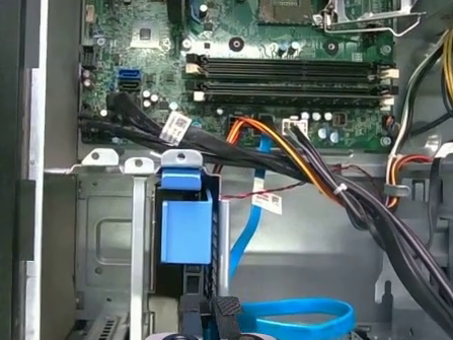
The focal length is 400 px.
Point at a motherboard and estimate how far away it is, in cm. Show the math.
Pixel: (207, 2)
Edge pixels: (84, 31), (388, 31)
Span in pixels = 388 − 84 = 304 px
True span ≈ 23.7 cm
Depth = focal length × true span ÷ span in pixels = 400 × 23.7 ÷ 304 = 31.2 cm
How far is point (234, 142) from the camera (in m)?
0.272
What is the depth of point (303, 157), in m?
0.259
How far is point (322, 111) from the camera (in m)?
0.308
